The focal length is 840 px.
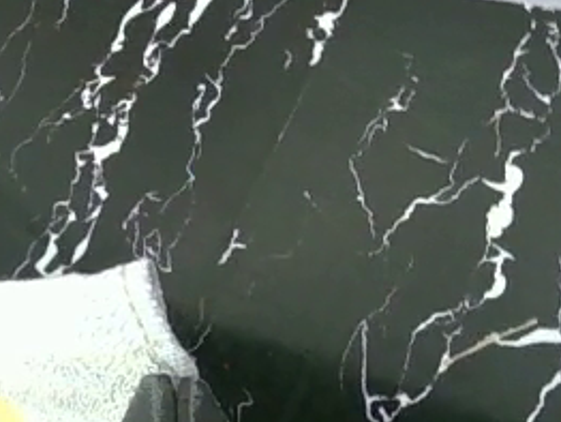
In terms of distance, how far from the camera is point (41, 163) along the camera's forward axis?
38.2cm

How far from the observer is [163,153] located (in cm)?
36.6

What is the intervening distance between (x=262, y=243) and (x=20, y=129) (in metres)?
0.141

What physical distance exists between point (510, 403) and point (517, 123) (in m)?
0.107

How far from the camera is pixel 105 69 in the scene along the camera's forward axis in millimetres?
396

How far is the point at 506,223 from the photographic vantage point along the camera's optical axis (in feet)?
1.024

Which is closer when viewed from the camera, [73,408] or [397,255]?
[73,408]

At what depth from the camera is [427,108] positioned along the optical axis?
0.341 m

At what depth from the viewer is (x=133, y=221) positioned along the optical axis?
35.5 centimetres

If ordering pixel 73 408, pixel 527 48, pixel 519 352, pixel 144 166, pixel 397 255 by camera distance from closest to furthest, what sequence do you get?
1. pixel 73 408
2. pixel 519 352
3. pixel 397 255
4. pixel 527 48
5. pixel 144 166

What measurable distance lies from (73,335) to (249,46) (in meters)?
0.246

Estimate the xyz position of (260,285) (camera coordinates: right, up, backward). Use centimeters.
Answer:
(-0.8, -2.9, -32.6)

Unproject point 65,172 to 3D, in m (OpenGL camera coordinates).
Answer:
(-0.098, 0.018, -0.376)

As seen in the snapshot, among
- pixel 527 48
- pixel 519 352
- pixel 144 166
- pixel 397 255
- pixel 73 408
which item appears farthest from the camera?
pixel 144 166

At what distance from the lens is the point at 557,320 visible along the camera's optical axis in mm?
292

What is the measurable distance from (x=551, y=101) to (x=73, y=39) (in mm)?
220

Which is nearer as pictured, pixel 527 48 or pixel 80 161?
pixel 527 48

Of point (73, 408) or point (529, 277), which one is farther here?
point (529, 277)

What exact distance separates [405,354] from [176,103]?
0.153 meters

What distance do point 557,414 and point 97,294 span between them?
18.5cm

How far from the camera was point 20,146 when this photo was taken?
390 mm

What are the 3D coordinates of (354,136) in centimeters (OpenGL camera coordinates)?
(2.9, 2.9, -34.4)

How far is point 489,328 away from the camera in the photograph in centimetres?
29.7
